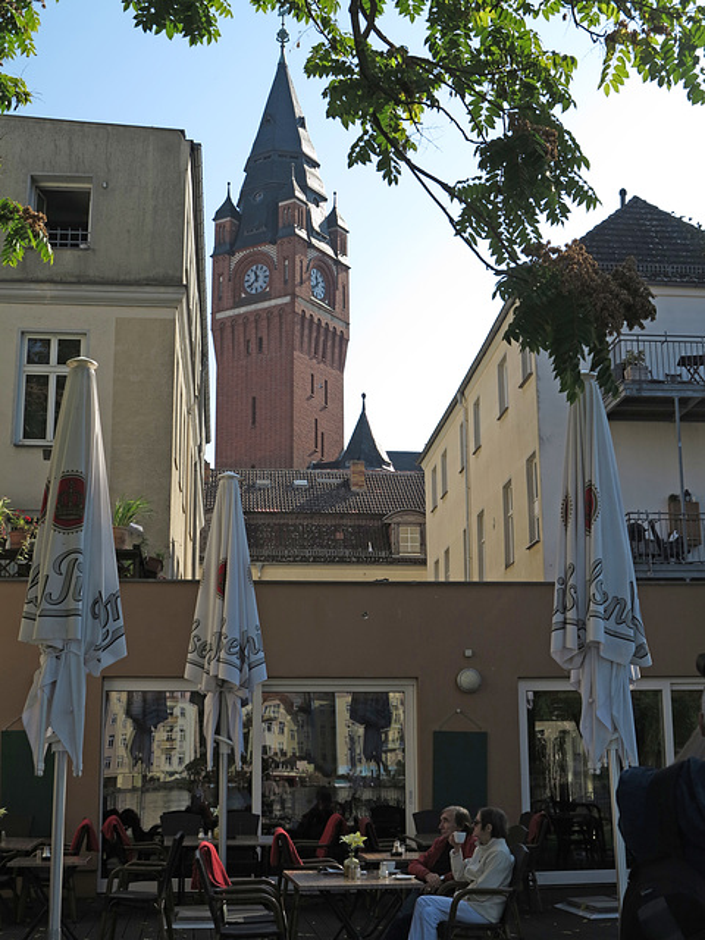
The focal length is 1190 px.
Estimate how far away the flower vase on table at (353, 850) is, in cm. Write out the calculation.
Edges: (353, 833), (356, 879)
True size ≈ 34.8 cm
Size in pixels = √((356 - 353)² + (879 - 833)²) = 46 px
Depth = focal length × true size / size in pixels = 1190 × 34.8 / 46 = 900.3 cm
